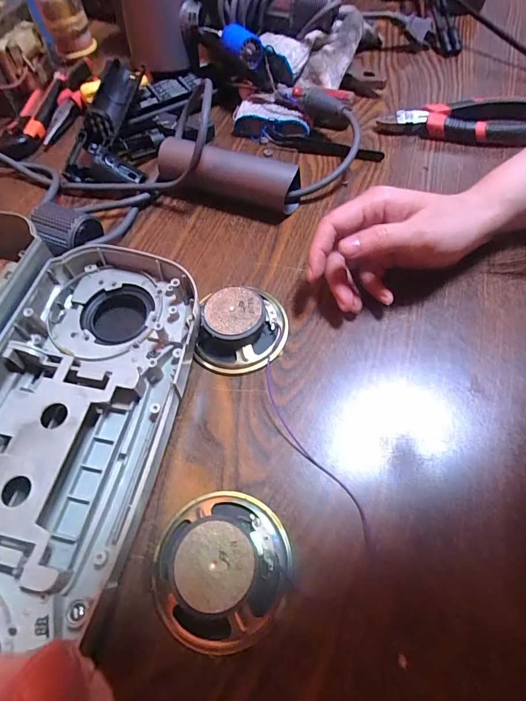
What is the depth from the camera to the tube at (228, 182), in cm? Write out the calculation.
Edges: (157, 157), (299, 189)
True size parallel to the image plane ≈ 12.8 cm
Size in the image = √((299 − 157)² + (189 − 157)²) = 146 px
Focal length ≈ 390 px
Distance = focal length × true size / size in the image = 390 × 12.8 / 146 = 34.2 cm
